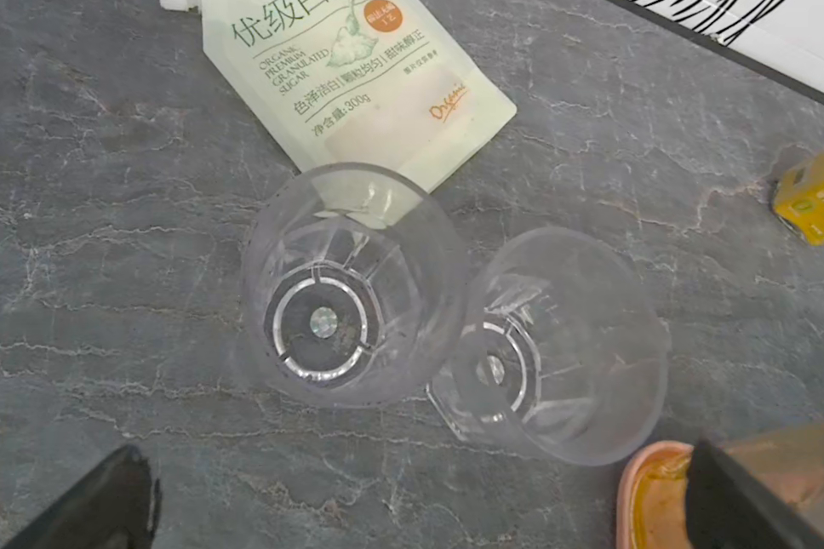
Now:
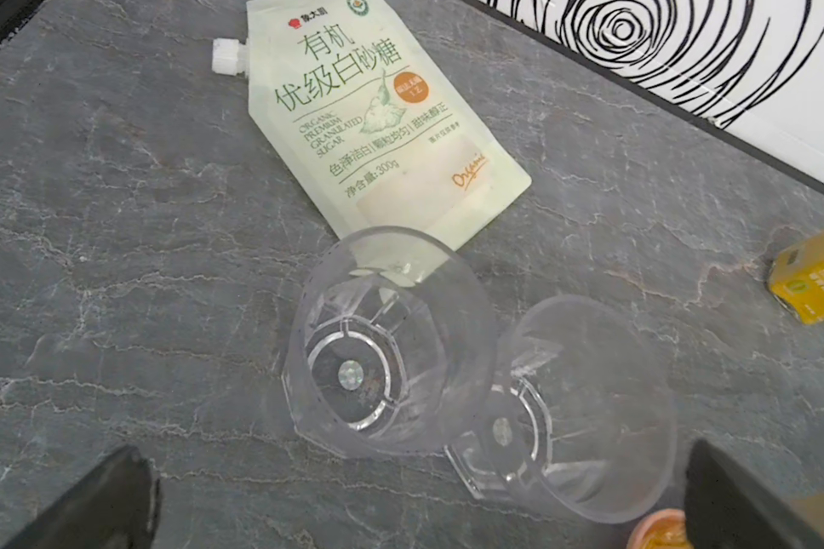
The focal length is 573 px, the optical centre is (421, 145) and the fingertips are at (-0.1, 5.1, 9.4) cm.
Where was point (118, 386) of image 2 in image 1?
[72, 347]
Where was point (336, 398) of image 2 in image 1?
[309, 347]
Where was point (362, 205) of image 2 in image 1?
[331, 144]
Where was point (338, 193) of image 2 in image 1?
[304, 132]
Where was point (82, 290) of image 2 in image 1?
[29, 249]
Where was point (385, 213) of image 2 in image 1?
[356, 150]
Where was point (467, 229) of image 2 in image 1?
[447, 164]
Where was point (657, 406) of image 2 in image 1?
[652, 337]
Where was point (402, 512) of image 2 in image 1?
[382, 459]
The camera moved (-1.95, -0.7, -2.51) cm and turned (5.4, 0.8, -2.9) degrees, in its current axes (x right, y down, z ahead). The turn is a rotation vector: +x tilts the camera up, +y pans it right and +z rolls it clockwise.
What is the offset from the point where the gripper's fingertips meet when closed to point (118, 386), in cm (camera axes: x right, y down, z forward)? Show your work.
Same point in image 1: (72, 347)
Lens distortion: small
With the camera's turn undone = (72, 347) rotated by (-5.4, -0.8, 2.9) degrees = (36, 393)
Shift in x = 36 - 118 = -82 px
Pixels from centre = 36 - 421 = -385 px
Depth = (focal length · move right - pixels from centre · move ahead) / shift = (573 · (-1.95) - (-385) · (-2.51)) / (-82) = (-1117.35 - 966.35) / (-82) = -2083.7 / (-82) = 25.4 cm
Right of the camera ≈ -13.4 cm
Down from the camera ≈ 10.1 cm
From the fingertips = (right, down, depth) - fingertips = (-13.4, 10.1, 25.4) - (-0.1, 5.1, 9.4) = (-13.3, 5.0, 16.0) cm
Is that point where the fingertips would close? no
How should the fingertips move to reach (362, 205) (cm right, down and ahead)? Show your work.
Same point in image 1: (331, 144)
Lens distortion: small
With the camera's turn undone = (331, 144) rotated by (-5.4, -0.8, 2.9) degrees = (321, 193)
Shift in x = 321 - 362 = -41 px
Pixels from centre = 321 - 421 = -100 px
Depth = (focal length · move right - pixels from centre · move ahead) / shift = (573 · (-1.95) - (-100) · (-2.51)) / (-41) = (-1117.35 - 251) / (-41) = -1368.35 / (-41) = 33.4 cm
Right of the camera ≈ -3.4 cm
Down from the camera ≈ 3.3 cm
From the fingertips = (right, down, depth) - fingertips = (-3.4, 3.3, 33.4) - (-0.1, 5.1, 9.4) = (-3.3, -1.8, 24.0) cm
Is that point where the fingertips would close? no
